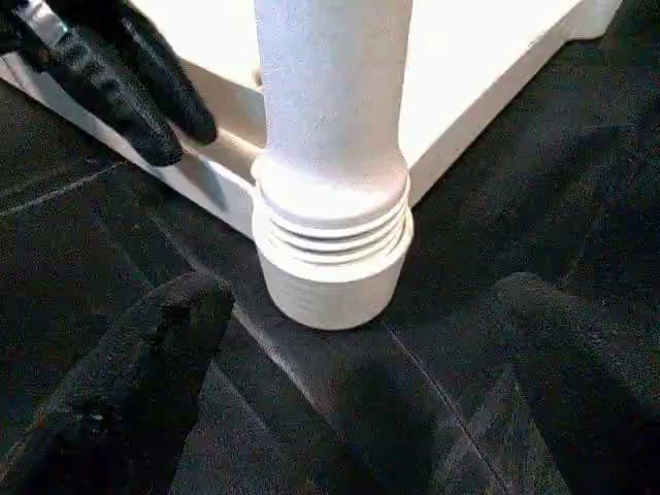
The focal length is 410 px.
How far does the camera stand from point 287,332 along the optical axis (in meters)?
0.179

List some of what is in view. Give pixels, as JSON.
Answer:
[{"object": "socket", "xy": [330, 259]}]
